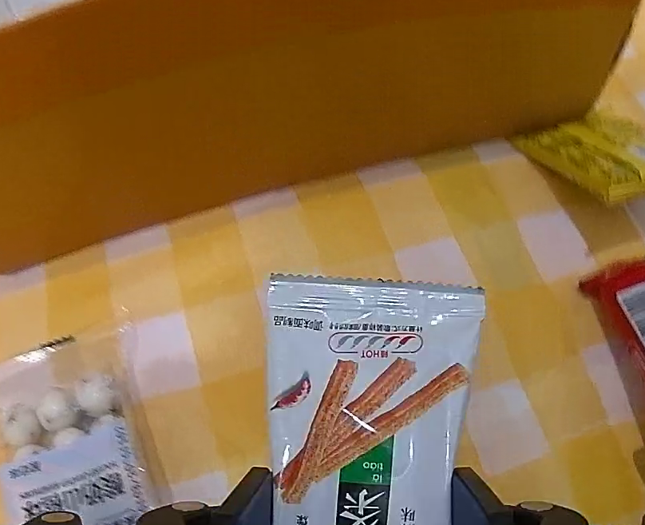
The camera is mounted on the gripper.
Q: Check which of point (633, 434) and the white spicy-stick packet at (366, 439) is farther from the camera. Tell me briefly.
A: Point (633, 434) is deeper.
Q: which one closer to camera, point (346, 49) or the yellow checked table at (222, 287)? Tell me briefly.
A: Point (346, 49) is nearer.
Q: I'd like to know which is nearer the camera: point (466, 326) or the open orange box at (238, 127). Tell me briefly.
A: The closer one is point (466, 326).
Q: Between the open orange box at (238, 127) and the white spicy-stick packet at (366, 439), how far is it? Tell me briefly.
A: Just about 12.5 centimetres.
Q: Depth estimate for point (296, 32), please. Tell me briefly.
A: Point (296, 32) sits about 18.5 centimetres away.
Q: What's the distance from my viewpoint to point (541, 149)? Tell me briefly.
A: 25.4 centimetres from the camera.
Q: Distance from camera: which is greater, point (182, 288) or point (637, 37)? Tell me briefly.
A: Point (637, 37) is the farther one.
